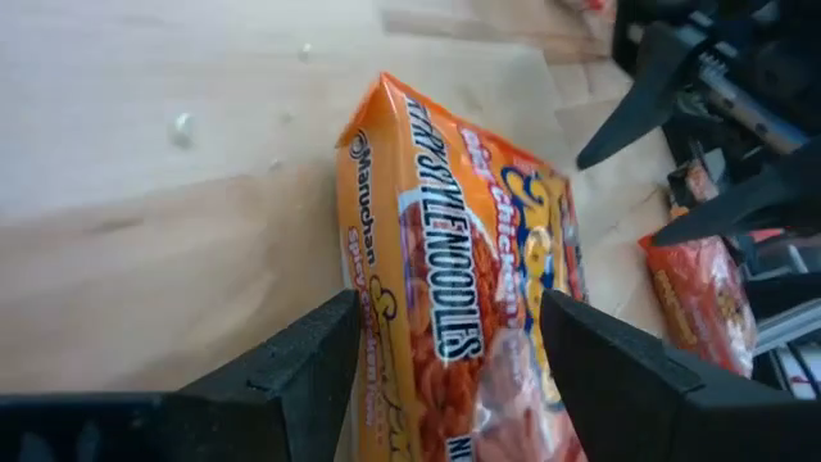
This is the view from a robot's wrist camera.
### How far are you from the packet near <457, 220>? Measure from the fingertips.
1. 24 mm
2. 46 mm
1

